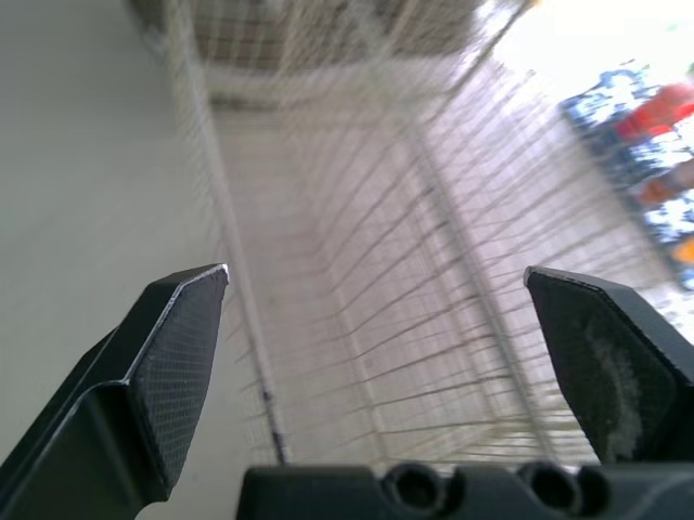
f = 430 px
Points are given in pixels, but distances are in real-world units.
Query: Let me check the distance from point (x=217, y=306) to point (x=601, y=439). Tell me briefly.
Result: 8.1 centimetres or so.
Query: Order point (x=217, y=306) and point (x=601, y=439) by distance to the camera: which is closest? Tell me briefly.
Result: Looks like point (x=601, y=439).
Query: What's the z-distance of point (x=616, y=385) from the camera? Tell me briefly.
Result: The depth is 7.1 centimetres.
